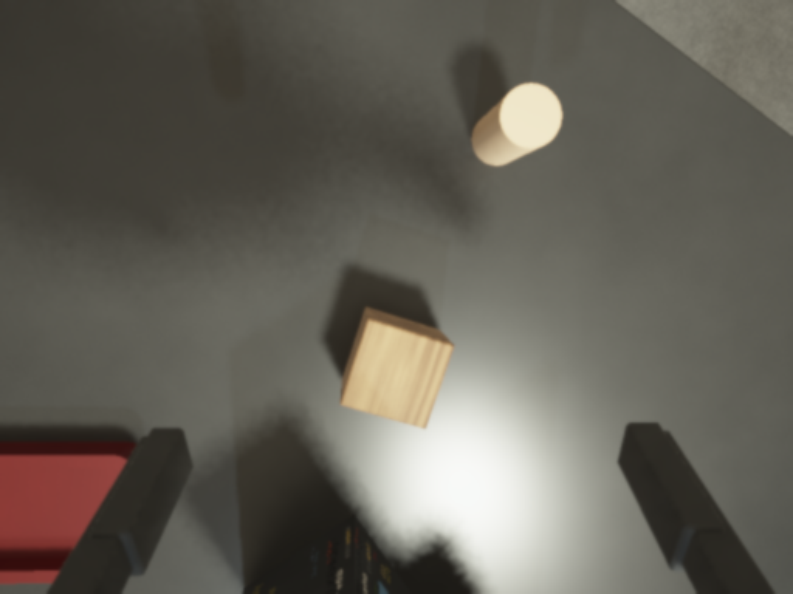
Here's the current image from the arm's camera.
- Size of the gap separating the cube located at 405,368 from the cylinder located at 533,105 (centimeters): 6.5
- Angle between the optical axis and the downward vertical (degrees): 8
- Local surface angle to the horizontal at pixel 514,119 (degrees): 0
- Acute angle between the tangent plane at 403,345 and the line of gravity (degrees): 90
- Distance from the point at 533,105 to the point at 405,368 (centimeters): 9.0
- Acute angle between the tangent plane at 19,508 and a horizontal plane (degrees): 0
